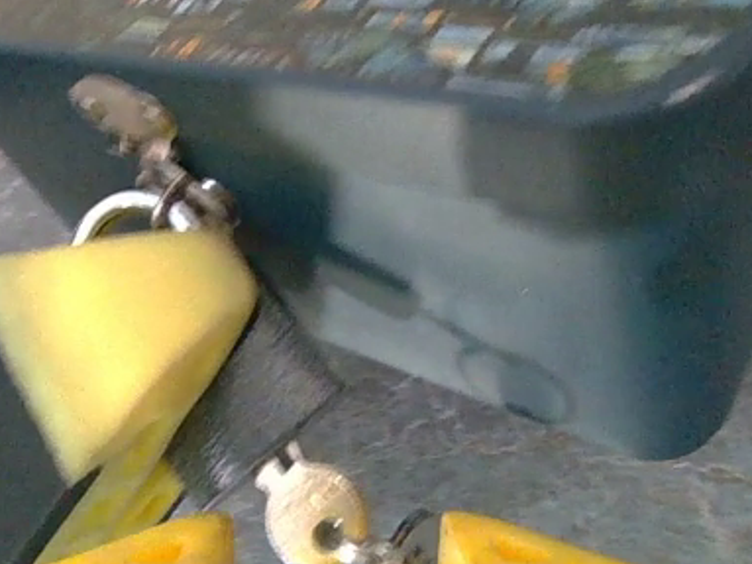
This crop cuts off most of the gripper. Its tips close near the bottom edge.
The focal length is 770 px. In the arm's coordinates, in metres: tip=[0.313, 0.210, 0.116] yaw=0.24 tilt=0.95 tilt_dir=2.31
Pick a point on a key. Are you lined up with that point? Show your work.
Key: at (309, 513)
Where the gripper would land if lowered straight down: (584, 541)
Gap right in the image ~ -0.018 m
Gap up in the image ~ 0.005 m
Image right, in the arm's axes = (cos(yaw), sin(yaw)) = (cos(0.24), sin(0.24)) = (0.971, 0.238)
Image up, in the arm's axes = (-sin(yaw), cos(yaw)) = (-0.238, 0.971)
Move = gap right * image right + gap up * image up = -0.018 * (0.971, 0.238) + 0.005 * (-0.238, 0.971) = (-0.019, 0.001) m
New position = tip + move = (0.313, 0.210) + (-0.019, 0.001) = (0.294, 0.211) m
Distance to move = sqrt((-0.019)**2 + 0.001**2) = 0.019 m
Lined up (within 0.02 m)? 0.019 < 0.02, so yes
